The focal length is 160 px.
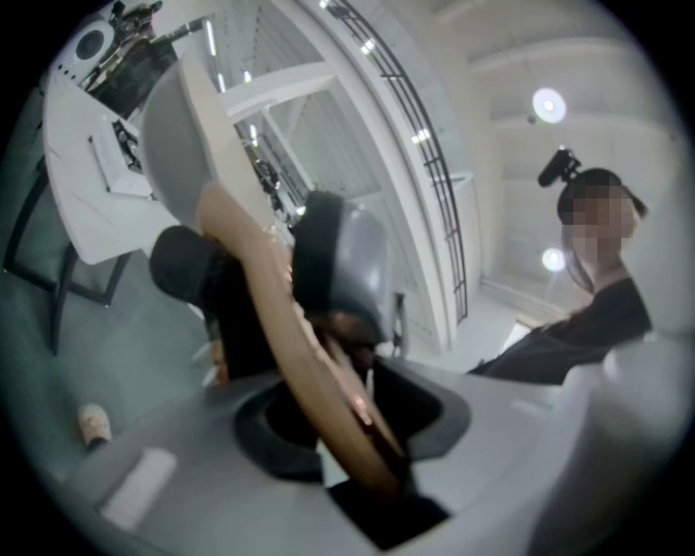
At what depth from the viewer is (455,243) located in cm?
289.5

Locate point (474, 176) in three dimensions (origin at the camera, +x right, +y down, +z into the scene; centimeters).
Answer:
(287.0, -232.1, 286.2)

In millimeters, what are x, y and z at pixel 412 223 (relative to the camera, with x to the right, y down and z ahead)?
(793, -682, 1922)

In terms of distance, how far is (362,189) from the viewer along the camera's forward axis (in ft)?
8.485

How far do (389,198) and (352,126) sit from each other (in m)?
0.950

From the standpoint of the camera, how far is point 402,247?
2.797 m

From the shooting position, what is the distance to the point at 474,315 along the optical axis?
13.219 ft

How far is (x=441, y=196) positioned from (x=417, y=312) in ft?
8.808

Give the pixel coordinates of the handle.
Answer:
(286, 325)

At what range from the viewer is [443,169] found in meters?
2.228

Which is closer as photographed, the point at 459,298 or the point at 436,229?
the point at 436,229

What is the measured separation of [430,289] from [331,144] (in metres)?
2.937

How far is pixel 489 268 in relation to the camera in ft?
13.218

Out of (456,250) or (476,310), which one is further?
(476,310)

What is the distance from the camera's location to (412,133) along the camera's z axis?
70.52 inches

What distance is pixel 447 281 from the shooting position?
99.45 inches

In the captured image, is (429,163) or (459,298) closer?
(429,163)

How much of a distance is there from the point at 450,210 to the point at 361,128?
210.5 centimetres
